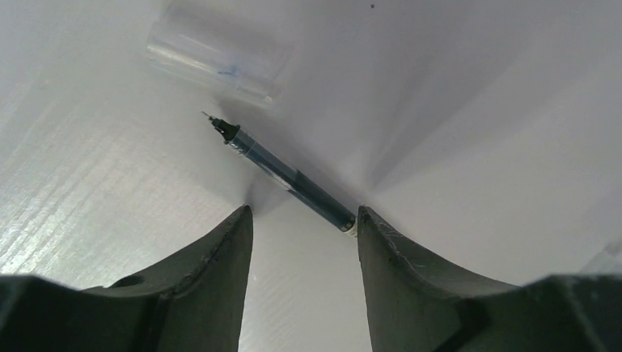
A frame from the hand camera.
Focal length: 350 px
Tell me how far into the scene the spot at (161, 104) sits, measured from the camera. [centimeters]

12.1 centimeters

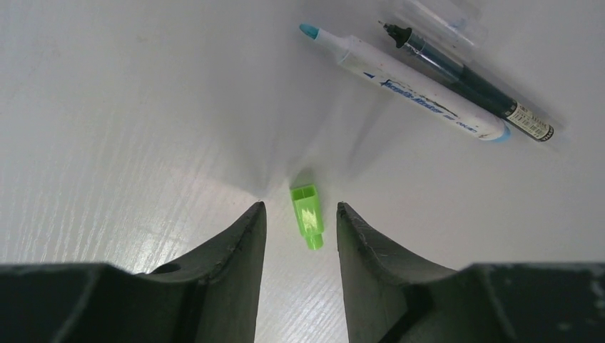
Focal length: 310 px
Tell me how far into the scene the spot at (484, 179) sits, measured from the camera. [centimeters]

17.1 centimeters

